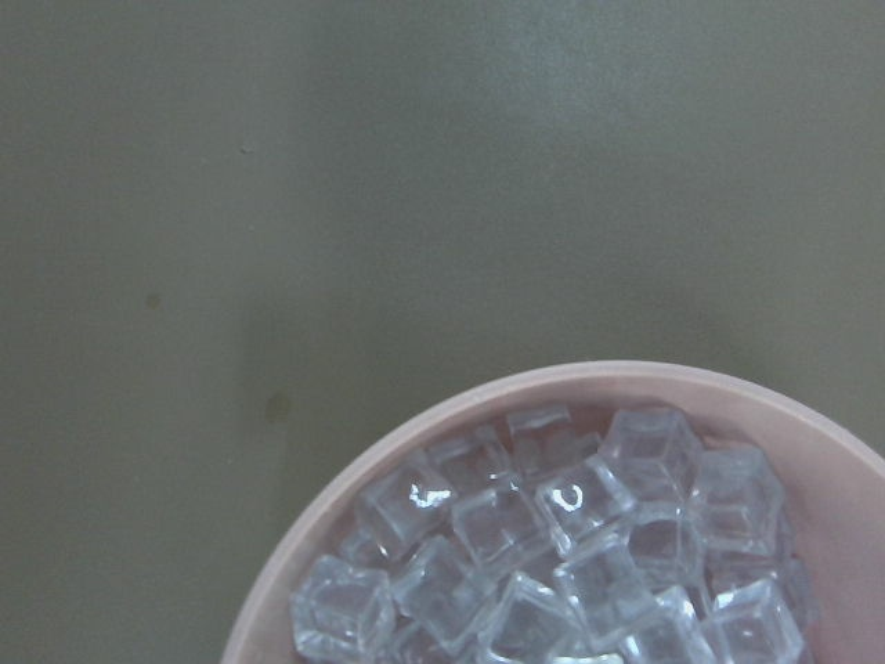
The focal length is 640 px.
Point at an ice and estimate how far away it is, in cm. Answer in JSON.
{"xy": [342, 607], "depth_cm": 18.8}
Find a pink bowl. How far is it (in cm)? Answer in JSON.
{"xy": [831, 473], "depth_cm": 17.3}
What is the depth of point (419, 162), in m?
0.261
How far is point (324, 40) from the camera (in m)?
0.262
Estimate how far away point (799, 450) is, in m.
0.175
